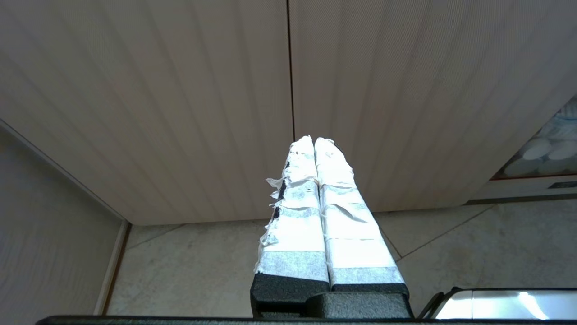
Operator: Need depth of the closed pale fluted doors at <180, 90> from the camera.
Robot: 14.7 in.
Operator: Please report the distance between the lens and the surface at <373, 150>.
Robot: 19.8 in.
Operator: what's the real distance the closed pale fluted doors at <180, 90> to the tiled floor at <189, 266>
Robot: 18.9 in.
Operator: Next, the distance between the surface at <519, 88> and the surface at <130, 78>.
Robot: 20.0 in.
